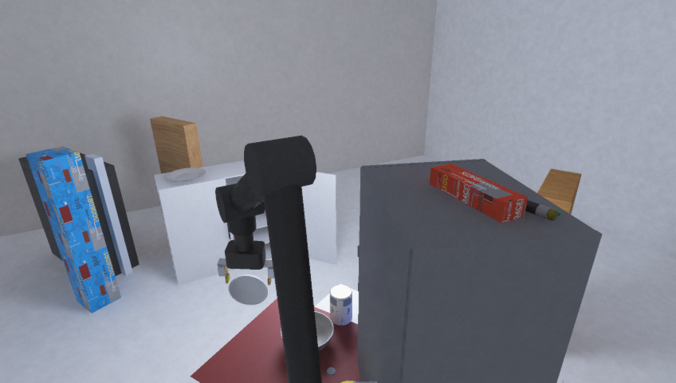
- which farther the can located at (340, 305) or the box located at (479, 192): The can.
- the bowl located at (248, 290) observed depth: 942 millimeters.
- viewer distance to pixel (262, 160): 507 millimeters.
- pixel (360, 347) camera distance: 1021 millimeters.
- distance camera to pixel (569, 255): 583 millimeters.
